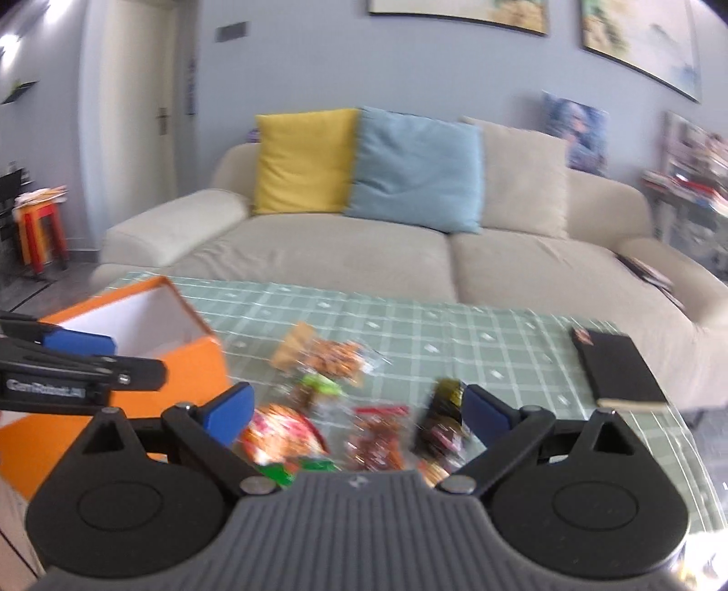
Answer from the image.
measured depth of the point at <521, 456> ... 6.4 centimetres
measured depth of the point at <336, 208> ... 114.0 centimetres
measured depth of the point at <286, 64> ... 123.5 centimetres
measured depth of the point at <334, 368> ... 40.2 centimetres
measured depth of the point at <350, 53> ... 118.1 centimetres
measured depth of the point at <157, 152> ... 231.5 centimetres
